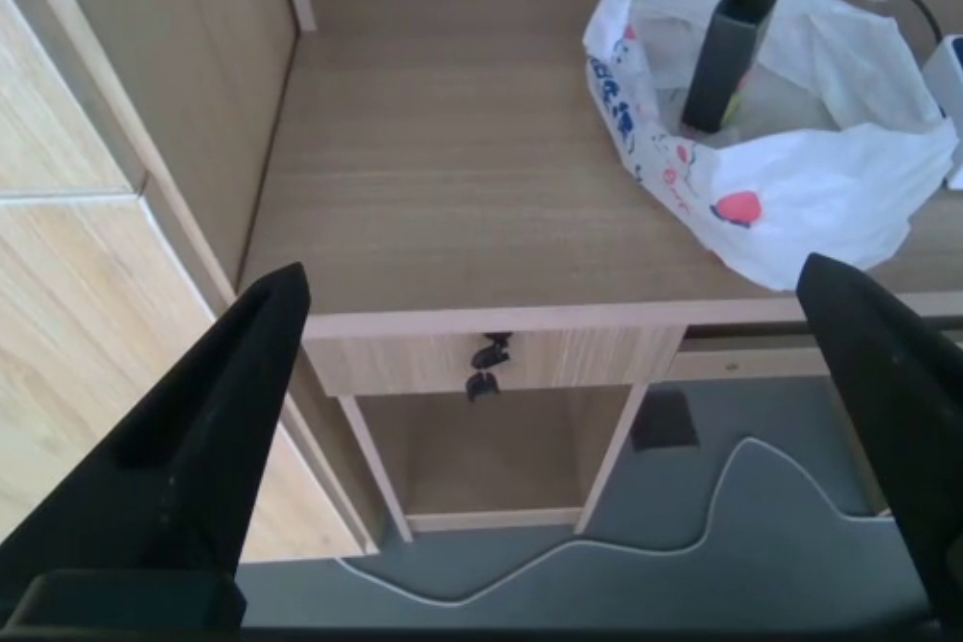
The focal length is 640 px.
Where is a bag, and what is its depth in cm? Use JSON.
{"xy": [781, 162], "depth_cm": 37.1}
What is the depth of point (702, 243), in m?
0.438
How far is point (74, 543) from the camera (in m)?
0.071
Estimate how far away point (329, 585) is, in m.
0.969
